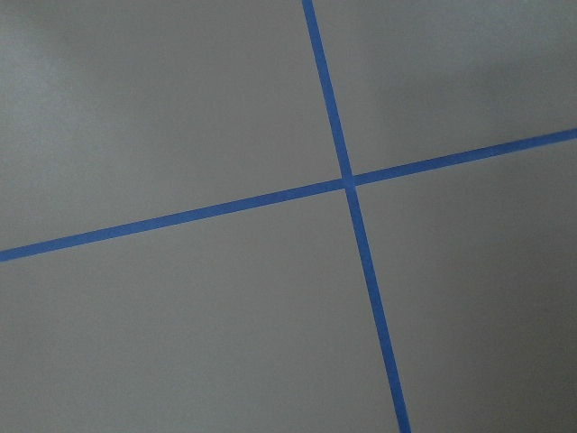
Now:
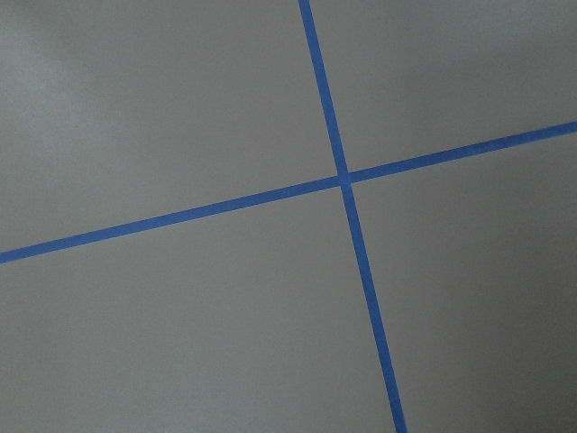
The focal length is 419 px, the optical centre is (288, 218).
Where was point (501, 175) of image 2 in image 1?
[500, 180]
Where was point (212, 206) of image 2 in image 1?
[215, 207]
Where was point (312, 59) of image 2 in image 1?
[317, 65]
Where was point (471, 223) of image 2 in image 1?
[473, 226]
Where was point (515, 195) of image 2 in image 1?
[513, 199]
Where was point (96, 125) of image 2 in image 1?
[97, 124]
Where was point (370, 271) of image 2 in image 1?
[375, 273]
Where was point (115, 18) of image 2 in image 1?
[121, 19]
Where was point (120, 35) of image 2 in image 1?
[125, 36]
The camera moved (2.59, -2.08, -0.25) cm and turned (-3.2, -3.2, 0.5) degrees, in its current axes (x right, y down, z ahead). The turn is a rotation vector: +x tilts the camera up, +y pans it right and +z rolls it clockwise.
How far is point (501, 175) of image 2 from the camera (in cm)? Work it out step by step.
In image 1: (500, 180)
Lens distortion: small
Without the rotation = (500, 180) rotated by (3.2, 3.2, -0.5) degrees = (531, 153)
Parallax in x = 531 - 501 = 30 px
Pixels from centre = 531 - 288 = 243 px
Depth = (focal length · move right - pixels from centre · move ahead) / parallax = (419 · 2.59 - 243 · (-0.25)) / 30 = (1085.21 - (-60.75)) / 30 = 1145.96 / 30 = 38.2 cm
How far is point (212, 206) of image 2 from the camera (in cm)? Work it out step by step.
In image 1: (215, 207)
Lens distortion: small
Without the rotation = (215, 207) rotated by (3.2, 3.2, -0.5) degrees = (239, 184)
Parallax in x = 239 - 212 = 27 px
Pixels from centre = 239 - 288 = -49 px
Depth = (focal length · move right - pixels from centre · move ahead) / parallax = (419 · 2.59 - (-49) · (-0.25)) / 27 = (1085.21 - 12.25) / 27 = 1072.96 / 27 = 39.7 cm
